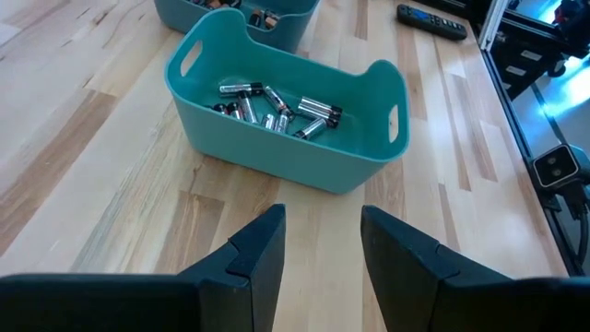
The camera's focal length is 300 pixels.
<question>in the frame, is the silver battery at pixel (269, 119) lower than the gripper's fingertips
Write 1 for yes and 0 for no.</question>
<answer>0</answer>
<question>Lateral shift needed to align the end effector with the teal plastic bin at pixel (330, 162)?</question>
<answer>0.016 m to the right</answer>
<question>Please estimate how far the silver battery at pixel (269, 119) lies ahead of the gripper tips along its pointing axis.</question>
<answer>0.217 m</answer>
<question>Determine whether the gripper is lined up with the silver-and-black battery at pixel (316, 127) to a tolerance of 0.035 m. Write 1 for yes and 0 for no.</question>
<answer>1</answer>
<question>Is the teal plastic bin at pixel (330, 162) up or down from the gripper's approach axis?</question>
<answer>down</answer>
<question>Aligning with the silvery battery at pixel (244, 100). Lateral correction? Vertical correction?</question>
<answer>0.067 m to the left, 0.017 m up</answer>
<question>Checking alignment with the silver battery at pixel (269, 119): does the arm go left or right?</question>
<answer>left</answer>
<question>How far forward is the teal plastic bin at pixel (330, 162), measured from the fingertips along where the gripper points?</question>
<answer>0.136 m</answer>
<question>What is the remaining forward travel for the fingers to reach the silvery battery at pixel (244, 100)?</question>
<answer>0.229 m</answer>
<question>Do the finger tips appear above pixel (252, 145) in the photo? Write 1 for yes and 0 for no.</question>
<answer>0</answer>
